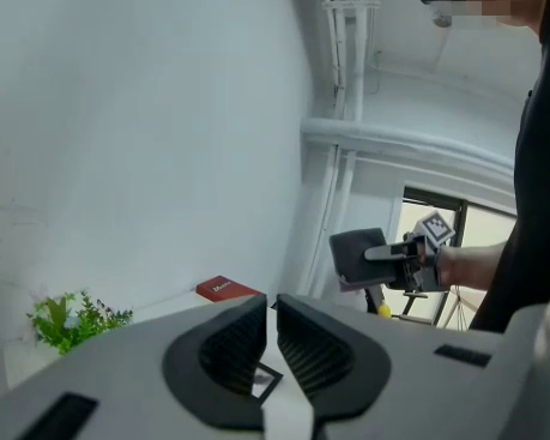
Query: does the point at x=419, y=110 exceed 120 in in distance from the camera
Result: No.
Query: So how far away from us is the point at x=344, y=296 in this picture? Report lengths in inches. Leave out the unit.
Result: 73
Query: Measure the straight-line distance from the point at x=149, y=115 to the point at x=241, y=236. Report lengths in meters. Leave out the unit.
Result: 0.74
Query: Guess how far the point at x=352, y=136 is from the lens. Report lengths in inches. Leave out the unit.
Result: 58
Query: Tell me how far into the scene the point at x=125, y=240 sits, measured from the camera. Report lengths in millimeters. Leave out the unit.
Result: 403
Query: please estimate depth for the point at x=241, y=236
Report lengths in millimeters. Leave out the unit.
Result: 1004
